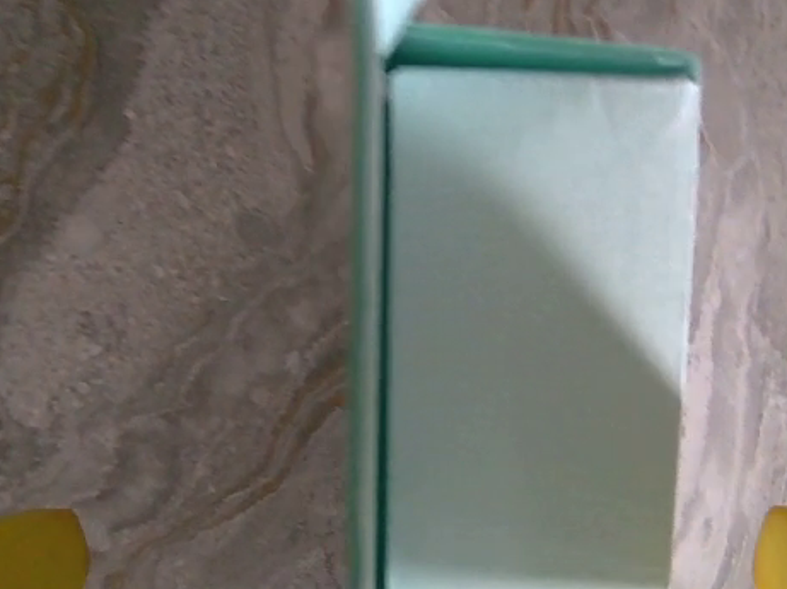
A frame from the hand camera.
Q1. To center the gripper's aim on the box @ (536, 349), which vertical direction in the camera picture?
1. up 2. down
A1. 1

Q2. Before grasping the box @ (536, 349), does the gripper need to go left?
1. No 2. Yes
A2. 1

